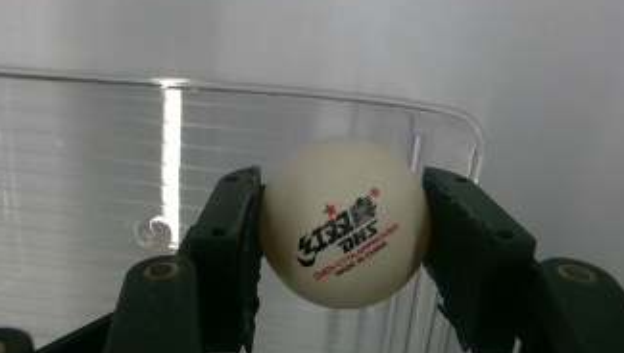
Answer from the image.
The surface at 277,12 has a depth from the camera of 7.0 inches.
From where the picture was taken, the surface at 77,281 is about 8.7 inches away.
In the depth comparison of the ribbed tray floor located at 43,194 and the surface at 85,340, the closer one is the surface at 85,340.
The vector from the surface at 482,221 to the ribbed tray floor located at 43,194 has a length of 8.4 inches.
